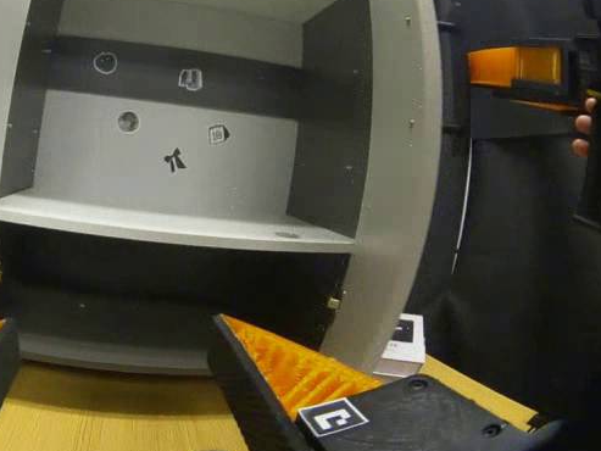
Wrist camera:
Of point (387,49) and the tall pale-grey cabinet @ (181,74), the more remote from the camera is the tall pale-grey cabinet @ (181,74).
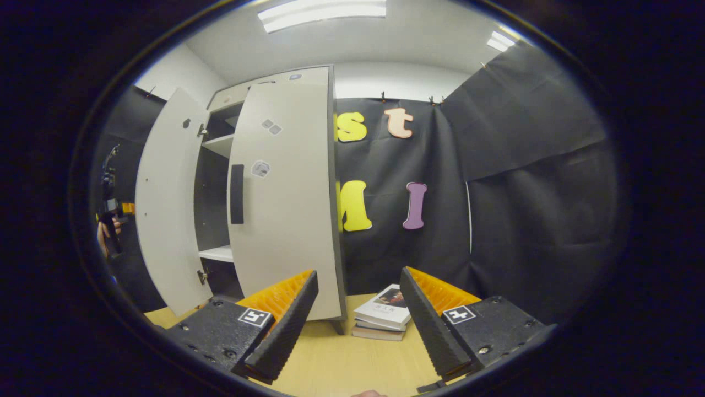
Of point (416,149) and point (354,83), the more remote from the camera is point (354,83).
